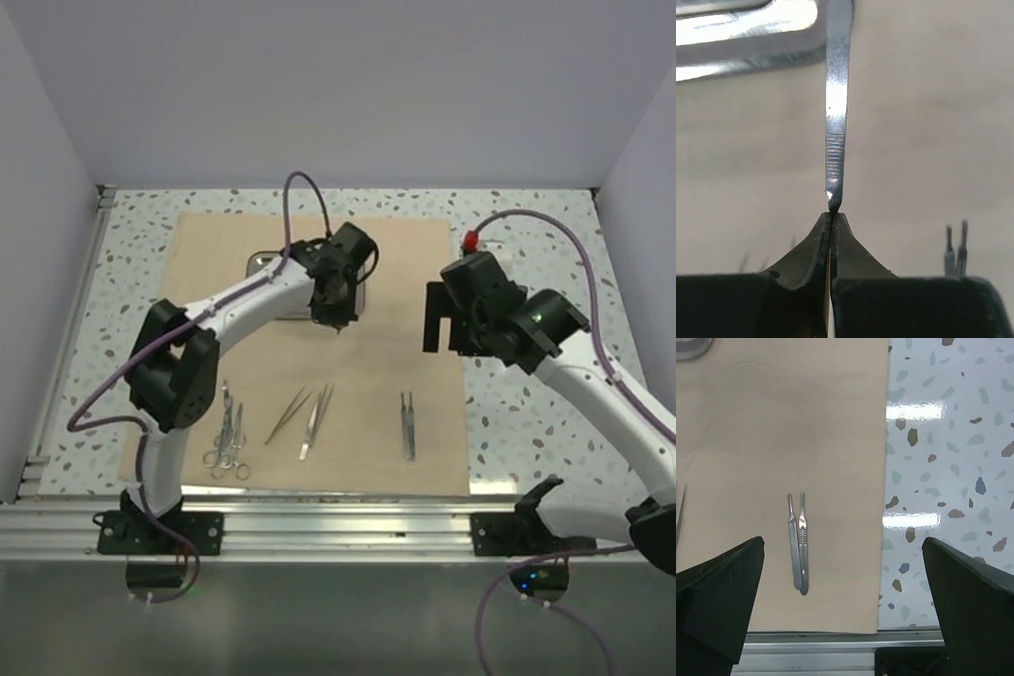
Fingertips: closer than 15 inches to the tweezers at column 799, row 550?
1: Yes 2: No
1
